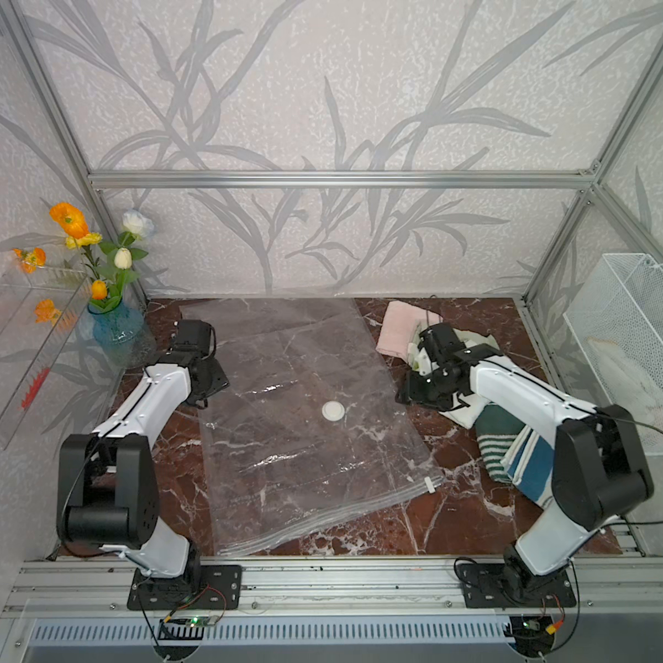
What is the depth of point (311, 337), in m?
1.132
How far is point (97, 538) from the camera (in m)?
0.454
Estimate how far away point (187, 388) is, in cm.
63.5
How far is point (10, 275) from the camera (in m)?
0.748
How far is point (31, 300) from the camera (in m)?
0.804
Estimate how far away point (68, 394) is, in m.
0.930
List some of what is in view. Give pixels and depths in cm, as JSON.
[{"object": "white round bag valve", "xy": [333, 410], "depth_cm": 97.3}, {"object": "blue glass vase", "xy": [122, 333], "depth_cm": 98.9}, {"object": "orange white artificial flowers", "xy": [108, 263], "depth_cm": 92.9}]
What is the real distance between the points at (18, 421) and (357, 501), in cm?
62.6
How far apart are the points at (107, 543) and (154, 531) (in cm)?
5.2
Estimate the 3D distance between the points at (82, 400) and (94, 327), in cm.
18.1
